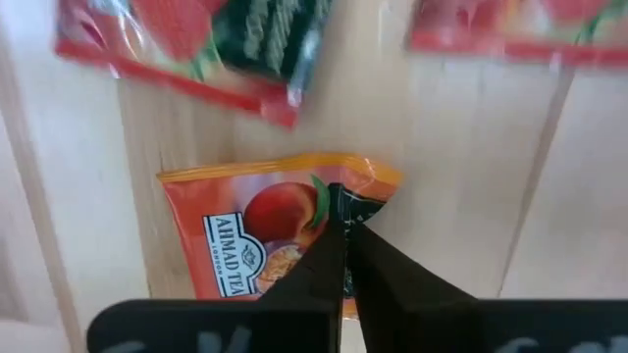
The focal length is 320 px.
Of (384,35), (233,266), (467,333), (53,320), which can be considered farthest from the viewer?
(53,320)

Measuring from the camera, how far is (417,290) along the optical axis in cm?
6.1

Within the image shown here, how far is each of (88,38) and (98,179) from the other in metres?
0.043

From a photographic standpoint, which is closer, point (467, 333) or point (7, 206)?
point (467, 333)

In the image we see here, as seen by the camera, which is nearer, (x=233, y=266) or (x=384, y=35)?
(x=384, y=35)

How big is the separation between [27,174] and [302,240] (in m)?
0.094

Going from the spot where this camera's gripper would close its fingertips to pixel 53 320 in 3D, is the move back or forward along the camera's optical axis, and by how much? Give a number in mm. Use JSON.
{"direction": "forward", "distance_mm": 21}

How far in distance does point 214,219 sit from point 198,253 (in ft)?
0.044

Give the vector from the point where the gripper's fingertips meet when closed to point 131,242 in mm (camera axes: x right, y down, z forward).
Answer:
(-75, 4, 1)

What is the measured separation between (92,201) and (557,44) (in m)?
0.142

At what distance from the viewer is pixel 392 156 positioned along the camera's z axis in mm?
90

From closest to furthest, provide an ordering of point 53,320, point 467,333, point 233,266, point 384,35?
1. point 467,333
2. point 384,35
3. point 233,266
4. point 53,320

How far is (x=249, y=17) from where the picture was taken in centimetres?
7.7

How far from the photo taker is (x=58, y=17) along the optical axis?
82 millimetres

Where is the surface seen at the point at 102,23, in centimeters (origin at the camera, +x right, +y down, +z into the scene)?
(-5.5, -4.0, 8.1)

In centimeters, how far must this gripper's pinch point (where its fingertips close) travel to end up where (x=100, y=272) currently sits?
9.2

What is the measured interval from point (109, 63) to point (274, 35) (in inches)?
1.88

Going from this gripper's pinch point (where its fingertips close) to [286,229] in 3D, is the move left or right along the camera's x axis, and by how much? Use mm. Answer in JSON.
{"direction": "left", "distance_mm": 19}

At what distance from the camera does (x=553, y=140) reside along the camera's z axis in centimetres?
8.4

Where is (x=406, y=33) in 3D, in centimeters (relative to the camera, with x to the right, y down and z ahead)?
(2.3, -3.6, 7.8)

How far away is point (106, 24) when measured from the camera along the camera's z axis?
0.081m

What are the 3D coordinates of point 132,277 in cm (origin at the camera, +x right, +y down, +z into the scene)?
(-6.7, 3.6, 11.6)

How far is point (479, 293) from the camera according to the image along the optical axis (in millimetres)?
105

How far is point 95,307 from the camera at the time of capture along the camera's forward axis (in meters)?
0.125

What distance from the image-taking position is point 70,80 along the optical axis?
0.091 meters

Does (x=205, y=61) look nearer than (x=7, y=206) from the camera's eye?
Yes

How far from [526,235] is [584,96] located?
41 mm
